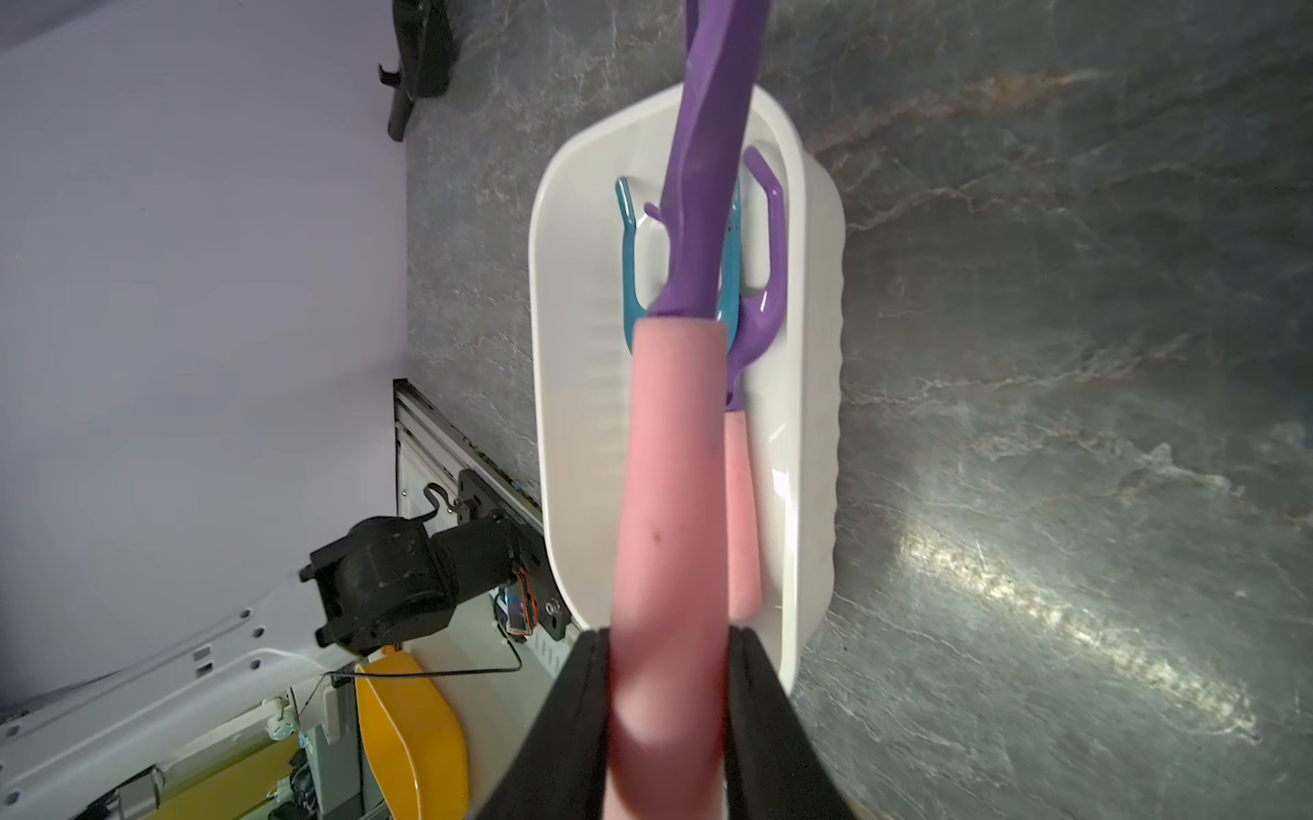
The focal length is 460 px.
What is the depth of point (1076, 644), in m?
0.164
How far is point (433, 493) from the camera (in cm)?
54.6
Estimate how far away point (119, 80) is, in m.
0.385
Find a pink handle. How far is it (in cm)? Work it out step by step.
Location: (672, 565)
Edge pixels: (615, 568), (726, 571)
Apparent size = √((726 − 615)² + (571 − 568)²) = 111 px
Real size ≈ 1.8 cm
Depth = focal length × real size / apparent size = 460 × 1.8 / 111 = 7.5 cm
